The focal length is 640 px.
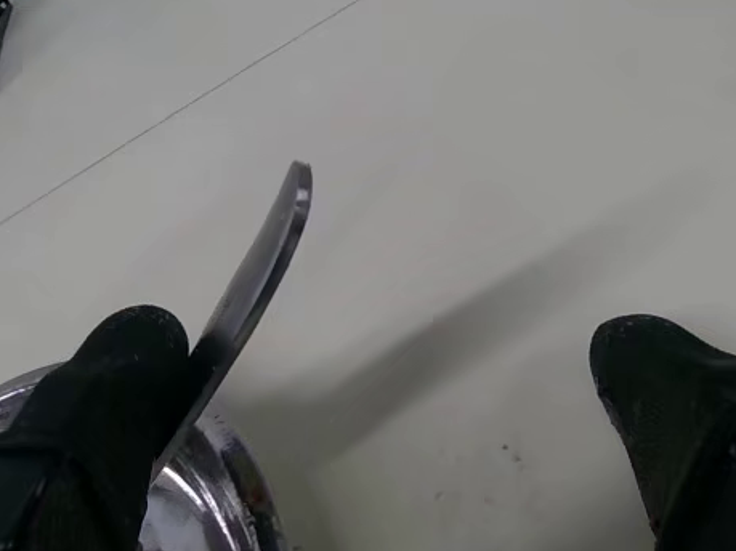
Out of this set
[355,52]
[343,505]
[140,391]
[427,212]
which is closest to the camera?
[140,391]

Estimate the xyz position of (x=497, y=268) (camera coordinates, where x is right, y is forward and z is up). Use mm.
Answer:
(28, 141, 1)

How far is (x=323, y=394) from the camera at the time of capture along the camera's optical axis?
0.138m

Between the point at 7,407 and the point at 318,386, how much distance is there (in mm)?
74

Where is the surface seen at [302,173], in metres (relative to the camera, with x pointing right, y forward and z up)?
(-0.011, 0.106, 0.017)

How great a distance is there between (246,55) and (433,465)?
0.671ft

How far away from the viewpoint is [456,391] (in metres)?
0.127

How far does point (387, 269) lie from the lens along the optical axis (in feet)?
0.502

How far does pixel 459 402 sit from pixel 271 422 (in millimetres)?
42

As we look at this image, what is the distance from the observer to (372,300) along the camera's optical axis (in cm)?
14.9

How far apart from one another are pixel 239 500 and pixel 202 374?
2.1 centimetres

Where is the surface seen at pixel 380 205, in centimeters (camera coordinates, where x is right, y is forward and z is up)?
(0.3, 16.7, 1.8)

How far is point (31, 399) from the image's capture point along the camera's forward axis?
71 mm

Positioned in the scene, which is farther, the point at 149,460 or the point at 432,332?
the point at 432,332

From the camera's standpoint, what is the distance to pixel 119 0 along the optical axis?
15.60 inches

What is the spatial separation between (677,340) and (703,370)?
1.1cm

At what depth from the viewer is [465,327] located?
13.6cm

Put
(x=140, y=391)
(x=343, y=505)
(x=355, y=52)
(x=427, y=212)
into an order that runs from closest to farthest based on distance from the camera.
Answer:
1. (x=140, y=391)
2. (x=343, y=505)
3. (x=427, y=212)
4. (x=355, y=52)

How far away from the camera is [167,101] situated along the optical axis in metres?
0.270

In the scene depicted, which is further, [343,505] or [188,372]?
[343,505]

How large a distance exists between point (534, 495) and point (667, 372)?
0.037m

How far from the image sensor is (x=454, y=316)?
0.138 meters
